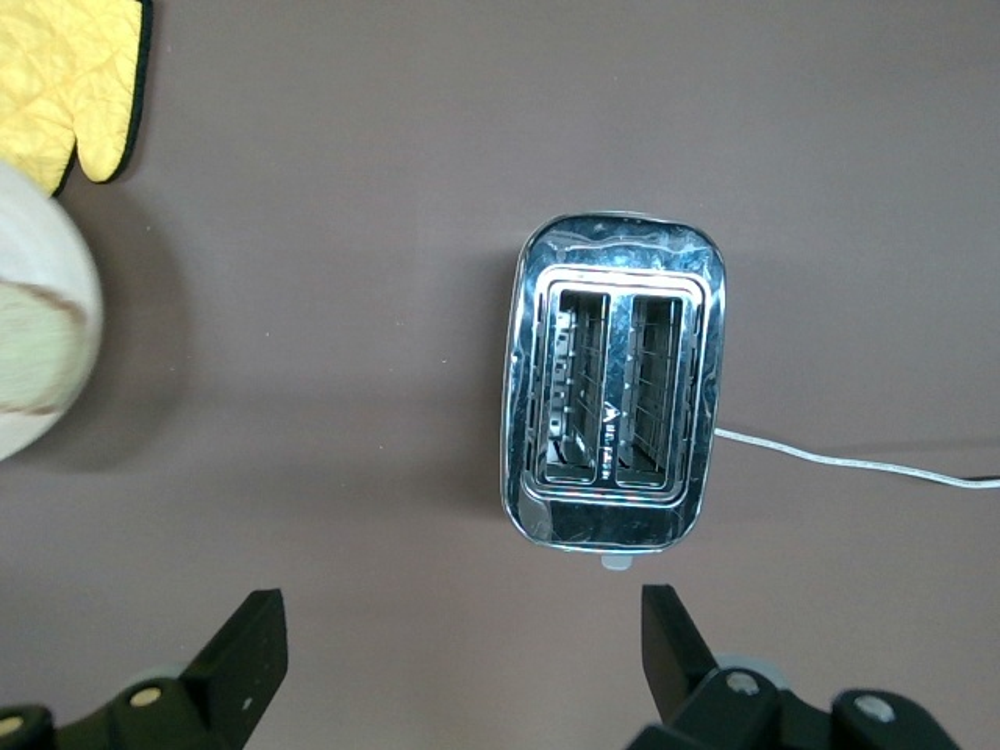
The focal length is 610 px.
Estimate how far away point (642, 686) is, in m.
0.644
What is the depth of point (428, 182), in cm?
59.7
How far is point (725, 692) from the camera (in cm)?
10.2
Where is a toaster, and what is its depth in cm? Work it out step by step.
Position in the image: (613, 405)
Endpoints: (598, 551), (625, 215)
Size in pixels = sqrt((625 - 598)**2 + (551 - 215)**2) = 337 px
Real size ~ 24.4 cm
Depth = focal length * real size / size in pixels = 610 * 24.4 / 337 = 44.2 cm
